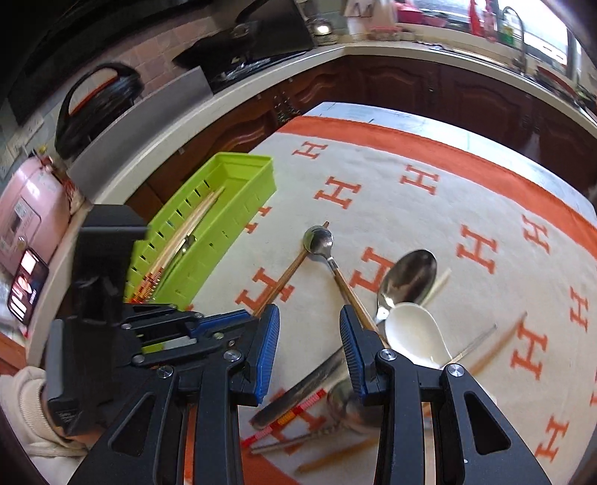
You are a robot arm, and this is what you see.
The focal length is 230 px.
The distance between the lens and the spot at pixel (441,222) is 21.6 cm.
The estimated depth of the spot at pixel (492,340) from the camera is 14.1 cm.
The scene depth at the spot at pixel (147,148) is 31.6 cm.
Of the spot at pixel (387,105) and the spot at pixel (487,181), the more distant from the viewpoint is the spot at pixel (387,105).
